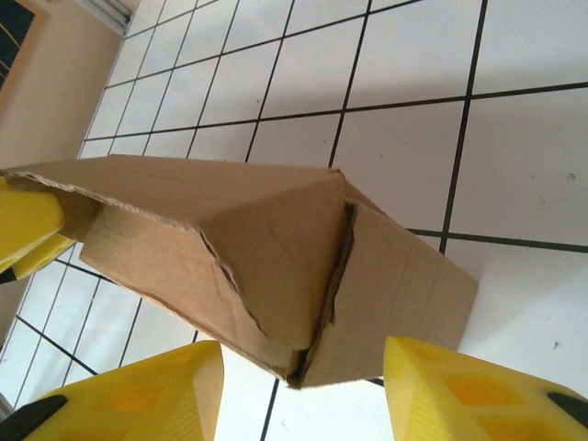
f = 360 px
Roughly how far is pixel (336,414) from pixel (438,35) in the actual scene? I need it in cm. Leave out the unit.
28.9
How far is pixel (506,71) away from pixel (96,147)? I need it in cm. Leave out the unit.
56.8
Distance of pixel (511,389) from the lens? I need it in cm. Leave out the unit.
6.4
